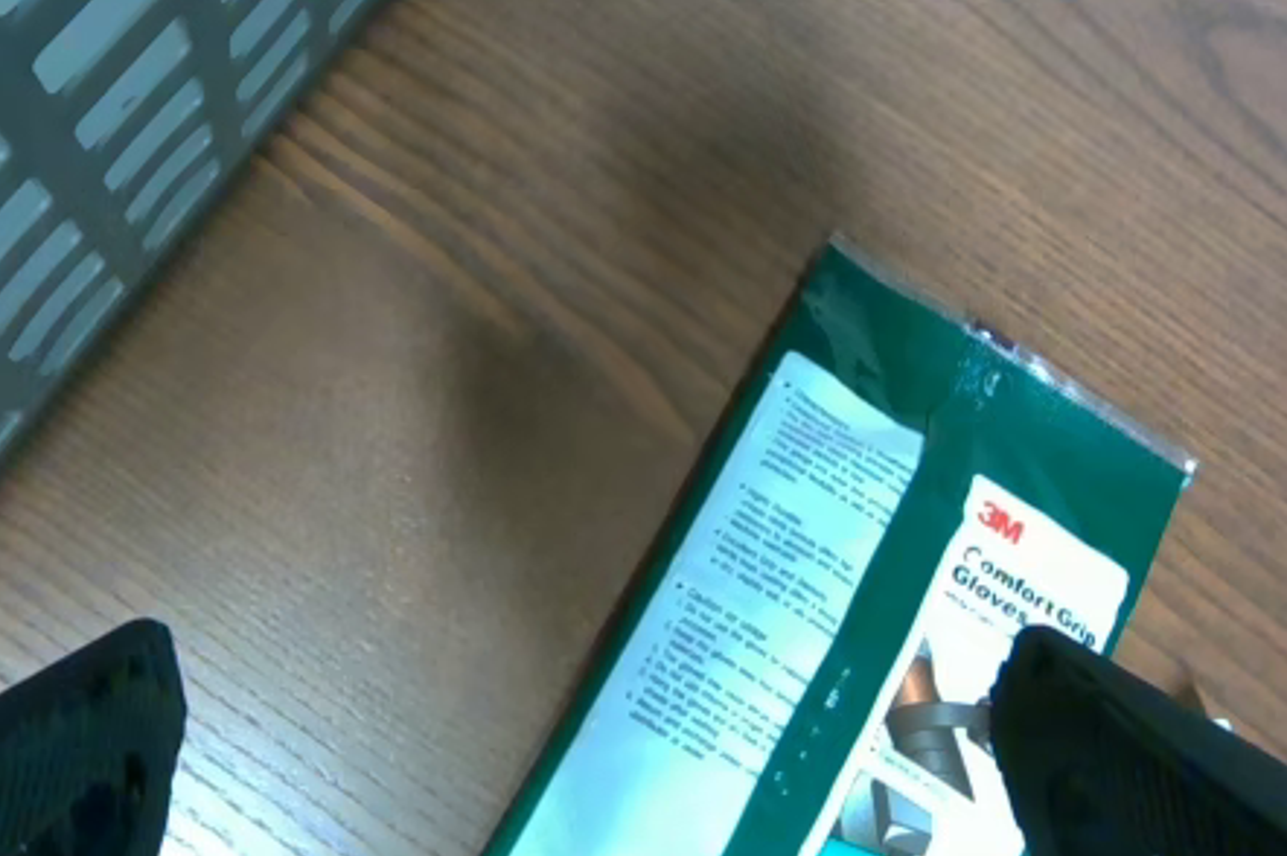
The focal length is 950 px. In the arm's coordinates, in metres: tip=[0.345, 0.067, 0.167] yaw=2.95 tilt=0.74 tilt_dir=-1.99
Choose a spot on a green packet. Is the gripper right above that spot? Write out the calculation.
Green packet: at (921, 510)
Going straight down, the gripper lands at: (449, 626)
Gap right in the image ≈ 0.138 m
Gap up in the image ≈ 0.034 m
Image right, in the arm's axes = (cos(yaw), sin(yaw)) = (cos(2.95), sin(2.95)) = (-0.982, 0.190)
Image up, in the arm's axes = (-sin(yaw), cos(yaw)) = (-0.190, -0.982)
Move = gap right · image right + gap up · image up = 0.138 · (-0.982, 0.190) + 0.034 · (-0.190, -0.982) = (-0.142, -0.007) m
Target = tip + move = (0.345, 0.067) + (-0.142, -0.007) = (0.203, 0.060) m
Distance to move = √((-0.142)² + (-0.007)²) = 0.142 m
Lined up (within 0.02 m)? 0.142 ≥ 0.02, so no
